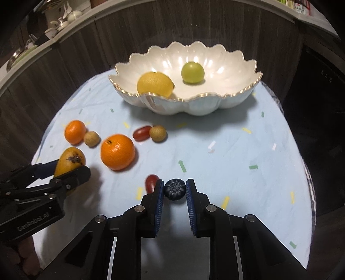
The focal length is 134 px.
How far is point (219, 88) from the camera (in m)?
0.234
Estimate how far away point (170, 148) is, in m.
0.175
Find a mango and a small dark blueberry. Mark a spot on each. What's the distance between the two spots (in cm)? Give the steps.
Mango: at (72, 157), depth: about 11.5 cm
Small dark blueberry: at (175, 188), depth: about 11.5 cm
Difference in the image plane: about 11.6 cm
Depth difference = 11.5 - 11.5 = 0.0 cm
Total distance = sqrt(difference in the image plane^2 + depth difference^2) = sqrt(11.6^2 + 0.0^2) = 11.6 cm
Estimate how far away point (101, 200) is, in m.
0.140
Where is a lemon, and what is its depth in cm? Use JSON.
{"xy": [155, 83], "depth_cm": 18.5}
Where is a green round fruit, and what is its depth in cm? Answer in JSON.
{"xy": [192, 72], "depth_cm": 22.5}
